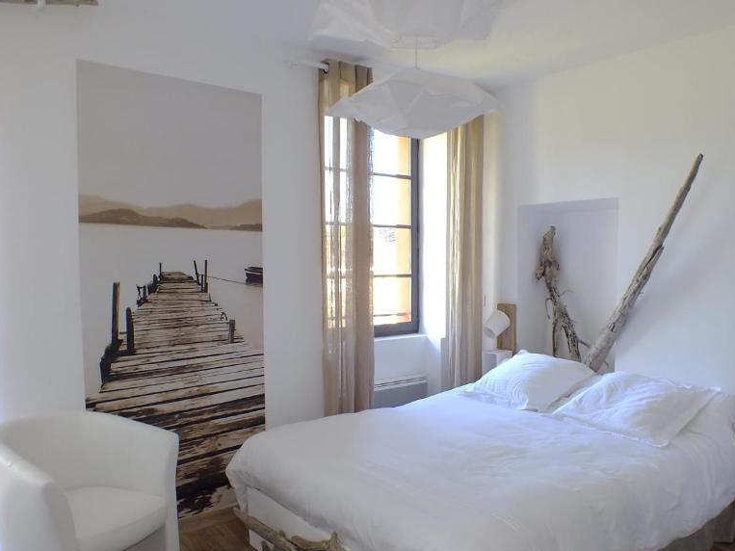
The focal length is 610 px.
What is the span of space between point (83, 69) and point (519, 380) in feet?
8.94

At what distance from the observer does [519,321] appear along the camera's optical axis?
4.30m

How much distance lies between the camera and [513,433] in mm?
2913

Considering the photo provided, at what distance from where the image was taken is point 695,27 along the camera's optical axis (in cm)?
319

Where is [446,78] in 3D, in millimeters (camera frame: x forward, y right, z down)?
(2466, 318, -780)

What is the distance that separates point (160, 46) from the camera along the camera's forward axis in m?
3.26

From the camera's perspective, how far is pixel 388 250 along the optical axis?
14.9 ft

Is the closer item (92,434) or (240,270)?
(92,434)

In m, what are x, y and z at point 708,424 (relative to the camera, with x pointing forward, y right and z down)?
(2.78, 1.63, 0.71)

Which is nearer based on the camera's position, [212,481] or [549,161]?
[212,481]

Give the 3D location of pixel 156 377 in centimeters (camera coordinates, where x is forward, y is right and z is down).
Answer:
(323, -108, 53)

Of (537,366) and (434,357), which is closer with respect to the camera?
(537,366)

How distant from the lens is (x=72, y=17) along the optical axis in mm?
3003

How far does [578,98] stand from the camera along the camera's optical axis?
12.8ft

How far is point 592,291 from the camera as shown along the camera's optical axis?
4.09m

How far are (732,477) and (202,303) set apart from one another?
2767 mm

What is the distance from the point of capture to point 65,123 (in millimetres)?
2991

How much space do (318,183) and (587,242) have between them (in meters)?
1.87

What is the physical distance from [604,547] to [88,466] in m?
2.18

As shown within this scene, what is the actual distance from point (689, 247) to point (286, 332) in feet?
7.75

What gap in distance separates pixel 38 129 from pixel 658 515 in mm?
3122

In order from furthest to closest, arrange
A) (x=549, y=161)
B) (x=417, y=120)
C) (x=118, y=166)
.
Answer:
(x=549, y=161)
(x=118, y=166)
(x=417, y=120)

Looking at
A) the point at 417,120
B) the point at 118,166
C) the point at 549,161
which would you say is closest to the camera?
the point at 417,120
